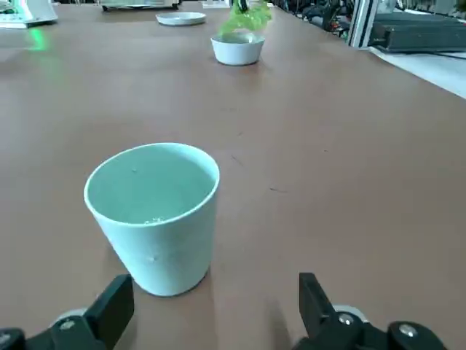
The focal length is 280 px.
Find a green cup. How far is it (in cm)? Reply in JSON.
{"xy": [153, 226], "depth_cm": 13.5}
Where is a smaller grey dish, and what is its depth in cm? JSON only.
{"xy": [239, 51], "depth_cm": 58.8}
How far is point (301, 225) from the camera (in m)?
0.245
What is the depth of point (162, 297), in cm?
19.1
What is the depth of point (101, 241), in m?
0.229
